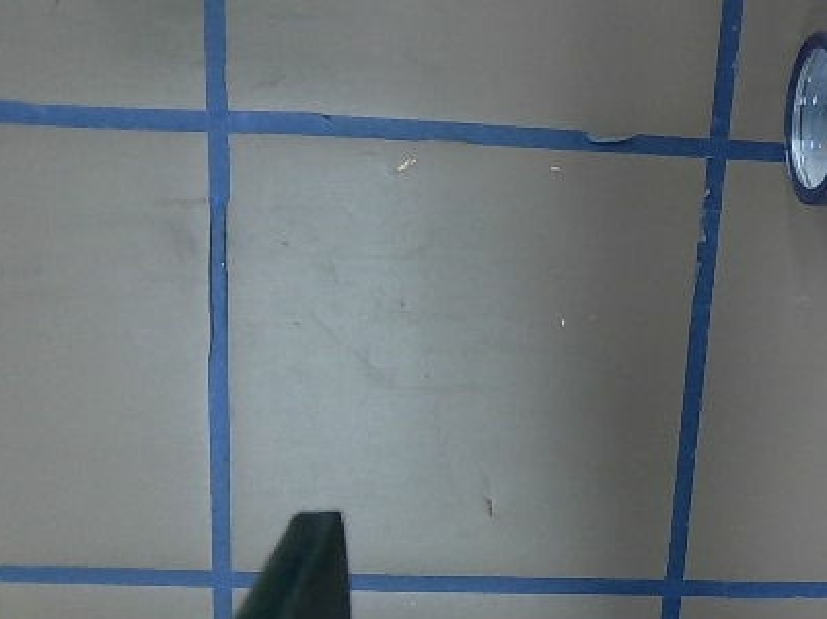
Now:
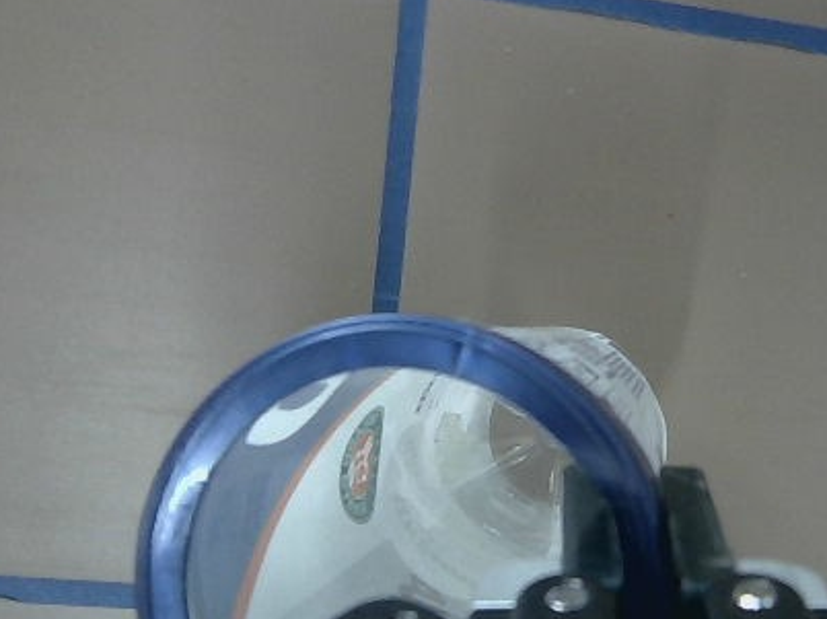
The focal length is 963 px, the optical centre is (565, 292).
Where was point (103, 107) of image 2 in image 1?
out of view
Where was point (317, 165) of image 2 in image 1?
out of view
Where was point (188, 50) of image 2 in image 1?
out of view
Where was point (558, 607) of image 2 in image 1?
on the gripper
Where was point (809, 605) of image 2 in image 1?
on the gripper
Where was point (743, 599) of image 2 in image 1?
on the gripper
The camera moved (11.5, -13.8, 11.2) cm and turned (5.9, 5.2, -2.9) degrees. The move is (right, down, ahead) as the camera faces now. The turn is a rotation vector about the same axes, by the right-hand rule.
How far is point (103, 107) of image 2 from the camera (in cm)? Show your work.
In image 1: out of view, so can't triangulate
Depth by eye ~ 32.9 cm
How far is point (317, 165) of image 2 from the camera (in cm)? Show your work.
In image 1: out of view, so can't triangulate
Depth by eye ~ 34.3 cm
